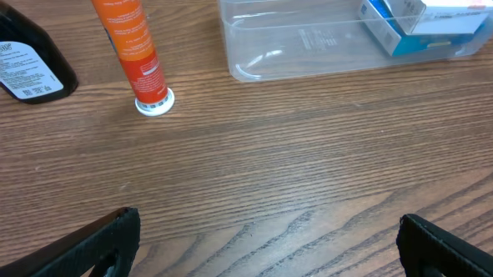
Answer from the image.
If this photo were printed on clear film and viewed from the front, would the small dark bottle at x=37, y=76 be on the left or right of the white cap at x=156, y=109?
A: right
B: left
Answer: B
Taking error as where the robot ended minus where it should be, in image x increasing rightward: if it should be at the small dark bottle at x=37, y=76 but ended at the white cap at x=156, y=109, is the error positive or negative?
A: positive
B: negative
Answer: A
